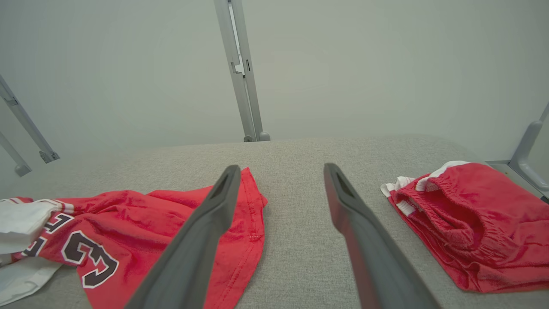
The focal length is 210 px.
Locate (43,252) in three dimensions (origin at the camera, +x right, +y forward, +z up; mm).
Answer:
(-268, 229, -116)

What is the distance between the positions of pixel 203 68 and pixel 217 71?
0.049m

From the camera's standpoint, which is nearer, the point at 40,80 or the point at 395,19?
the point at 395,19

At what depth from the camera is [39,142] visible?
3.107 ft

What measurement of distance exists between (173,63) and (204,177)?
0.522 meters

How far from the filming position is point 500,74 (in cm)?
61.2

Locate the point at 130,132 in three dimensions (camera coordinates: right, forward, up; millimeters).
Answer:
(-599, 869, 86)

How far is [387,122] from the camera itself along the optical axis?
740 mm

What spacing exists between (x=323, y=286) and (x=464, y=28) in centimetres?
77.5

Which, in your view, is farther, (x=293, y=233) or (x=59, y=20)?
(x=59, y=20)

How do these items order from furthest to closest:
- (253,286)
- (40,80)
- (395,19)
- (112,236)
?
(40,80), (395,19), (112,236), (253,286)

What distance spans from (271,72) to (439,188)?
1.897 ft

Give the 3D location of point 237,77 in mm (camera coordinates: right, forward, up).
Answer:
(-122, 709, 257)

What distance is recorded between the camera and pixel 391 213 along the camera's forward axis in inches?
10.48

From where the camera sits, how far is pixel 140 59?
70.7 cm

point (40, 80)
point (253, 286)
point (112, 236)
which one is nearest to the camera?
point (253, 286)

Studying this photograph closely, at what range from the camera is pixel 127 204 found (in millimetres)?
289

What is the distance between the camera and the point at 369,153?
0.394 m

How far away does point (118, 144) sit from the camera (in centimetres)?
90.7

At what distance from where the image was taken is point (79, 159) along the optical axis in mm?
526

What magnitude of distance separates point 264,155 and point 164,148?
270mm

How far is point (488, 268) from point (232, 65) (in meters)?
0.723
